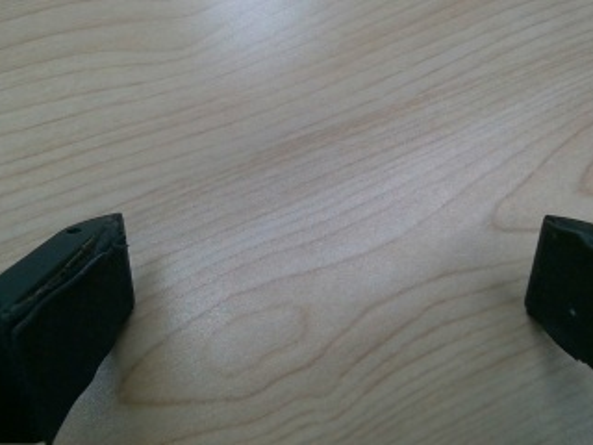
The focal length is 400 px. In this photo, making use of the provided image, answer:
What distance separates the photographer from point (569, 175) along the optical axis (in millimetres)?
112

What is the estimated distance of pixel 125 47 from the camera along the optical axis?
0.13 metres

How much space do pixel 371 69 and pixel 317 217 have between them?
54mm

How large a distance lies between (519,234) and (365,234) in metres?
0.04

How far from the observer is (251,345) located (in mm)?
95

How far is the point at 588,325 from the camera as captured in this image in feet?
0.24

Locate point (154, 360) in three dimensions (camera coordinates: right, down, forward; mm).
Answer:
(-33, 32, 93)

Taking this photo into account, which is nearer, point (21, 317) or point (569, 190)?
point (21, 317)

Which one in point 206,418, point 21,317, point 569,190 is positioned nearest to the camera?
point 21,317

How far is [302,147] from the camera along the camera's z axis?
11.5 centimetres

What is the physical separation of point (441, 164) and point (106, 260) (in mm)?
89

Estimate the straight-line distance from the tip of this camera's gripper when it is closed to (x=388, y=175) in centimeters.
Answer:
2.4

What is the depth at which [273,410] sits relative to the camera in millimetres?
89

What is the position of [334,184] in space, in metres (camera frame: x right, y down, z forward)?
(0.010, -0.010, 0.111)

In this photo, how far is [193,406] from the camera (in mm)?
90

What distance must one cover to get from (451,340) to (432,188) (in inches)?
1.58

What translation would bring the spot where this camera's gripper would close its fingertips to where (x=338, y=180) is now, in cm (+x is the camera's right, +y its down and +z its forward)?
(0.4, -1.4, 0.0)

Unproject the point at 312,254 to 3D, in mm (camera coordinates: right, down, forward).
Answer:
(4, 8, 103)

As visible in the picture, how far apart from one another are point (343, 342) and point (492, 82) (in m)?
0.09

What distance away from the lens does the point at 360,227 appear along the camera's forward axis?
106 mm

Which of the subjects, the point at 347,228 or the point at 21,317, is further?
the point at 347,228

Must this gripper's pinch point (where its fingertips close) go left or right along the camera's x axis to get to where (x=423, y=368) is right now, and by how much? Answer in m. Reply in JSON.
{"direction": "right", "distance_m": 0.022}

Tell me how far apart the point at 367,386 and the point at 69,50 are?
0.447 feet

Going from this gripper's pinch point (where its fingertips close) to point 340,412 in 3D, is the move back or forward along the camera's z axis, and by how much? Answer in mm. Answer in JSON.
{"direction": "back", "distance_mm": 22}

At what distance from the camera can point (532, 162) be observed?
0.11m

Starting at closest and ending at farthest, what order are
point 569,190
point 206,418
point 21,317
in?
point 21,317
point 206,418
point 569,190
